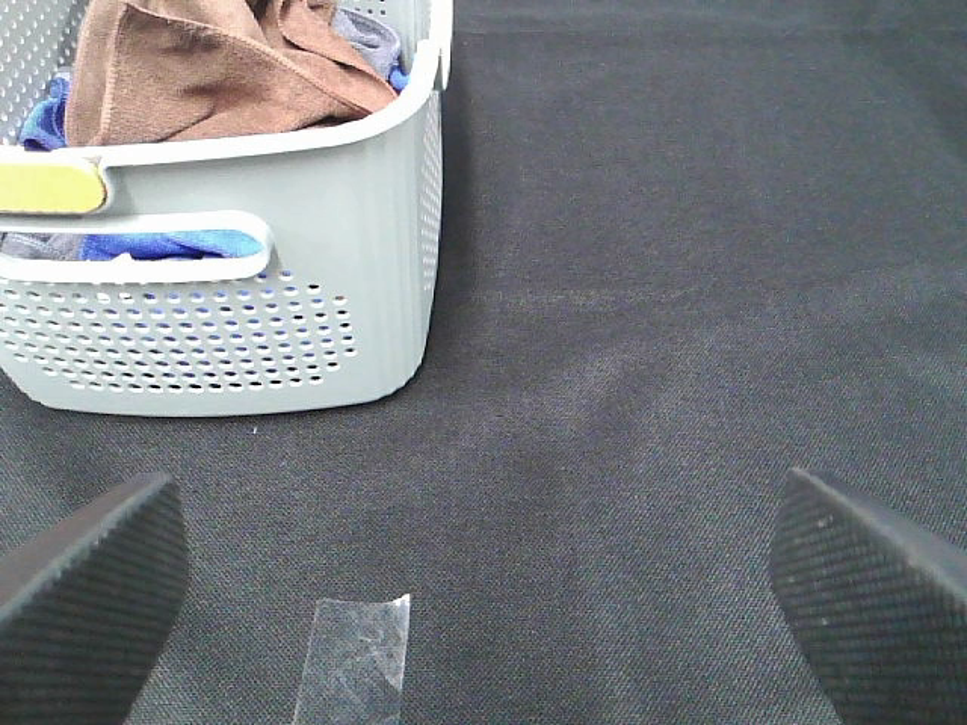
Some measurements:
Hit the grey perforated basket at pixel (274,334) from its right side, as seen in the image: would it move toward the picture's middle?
no
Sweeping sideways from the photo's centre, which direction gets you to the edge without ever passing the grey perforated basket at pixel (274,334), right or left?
right
